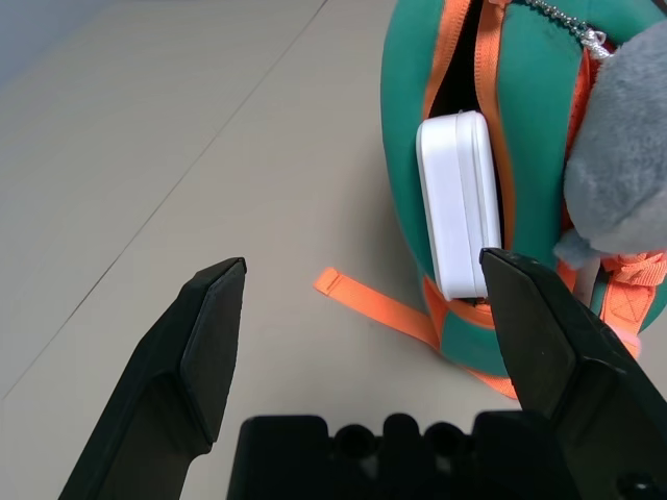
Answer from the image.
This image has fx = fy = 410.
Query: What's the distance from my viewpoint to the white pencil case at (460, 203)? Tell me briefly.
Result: The white pencil case at (460, 203) has a depth from the camera of 17.9 cm.
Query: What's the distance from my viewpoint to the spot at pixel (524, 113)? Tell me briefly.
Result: The spot at pixel (524, 113) has a depth from the camera of 16.4 cm.
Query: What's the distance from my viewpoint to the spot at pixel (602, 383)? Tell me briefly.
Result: The spot at pixel (602, 383) has a depth from the camera of 7.5 cm.
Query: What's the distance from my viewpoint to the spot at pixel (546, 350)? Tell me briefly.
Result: The spot at pixel (546, 350) has a depth from the camera of 8.9 cm.
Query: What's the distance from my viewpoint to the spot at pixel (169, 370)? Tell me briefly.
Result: The spot at pixel (169, 370) has a depth from the camera of 7.8 cm.
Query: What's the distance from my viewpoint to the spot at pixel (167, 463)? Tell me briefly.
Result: The spot at pixel (167, 463) has a depth from the camera of 8.0 cm.
